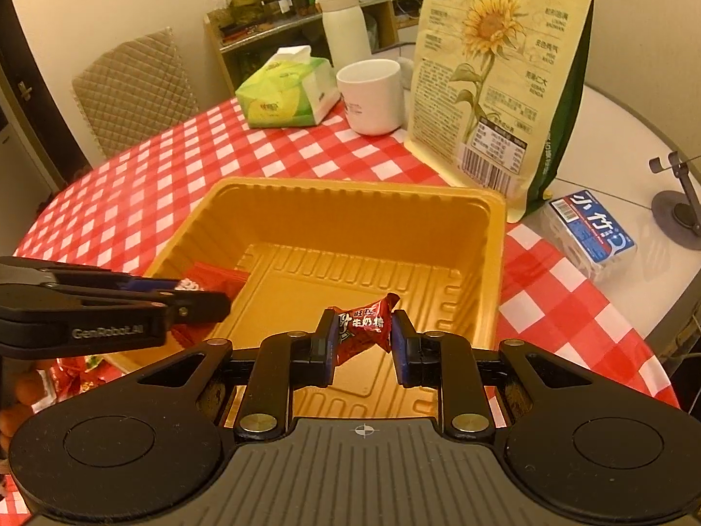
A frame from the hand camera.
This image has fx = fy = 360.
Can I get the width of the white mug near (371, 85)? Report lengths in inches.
Roughly 3.0 inches.

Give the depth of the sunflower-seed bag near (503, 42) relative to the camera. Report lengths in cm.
About 27.4 centimetres.

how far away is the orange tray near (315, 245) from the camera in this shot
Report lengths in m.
It's roughly 0.346 metres from the lens.

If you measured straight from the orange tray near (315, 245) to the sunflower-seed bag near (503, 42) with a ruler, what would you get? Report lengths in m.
Roughly 0.260 metres.

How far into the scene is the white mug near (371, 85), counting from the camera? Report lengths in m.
Around 0.419 metres.

